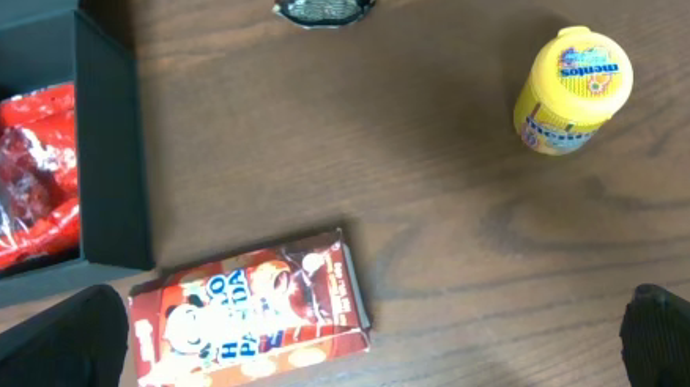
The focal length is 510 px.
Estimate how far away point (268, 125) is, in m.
0.402
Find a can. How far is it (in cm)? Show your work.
Position in the image: (577, 88)
Edges: (536, 58), (603, 125)
Span in pixels = √((603 - 536)² + (125 - 58)²) = 95 px
Actual span ≈ 5.5 cm
Depth = focal length · actual span / span in pixels = 510 · 5.5 / 95 = 29.5 cm
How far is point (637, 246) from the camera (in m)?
0.348
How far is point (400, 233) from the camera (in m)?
0.365
